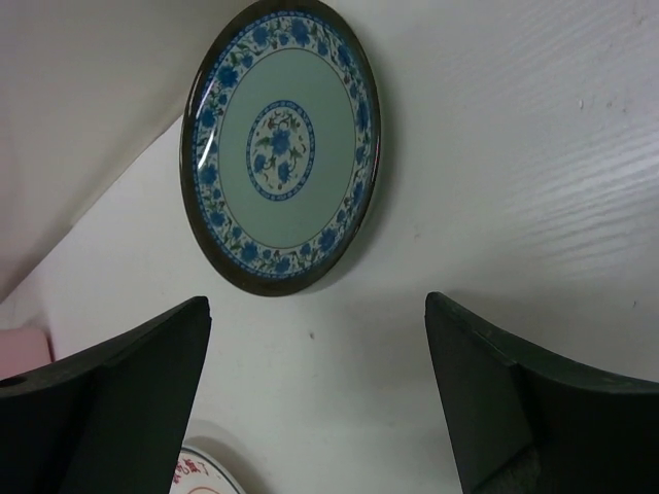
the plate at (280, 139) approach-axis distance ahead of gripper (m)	0.10
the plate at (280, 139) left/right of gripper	left
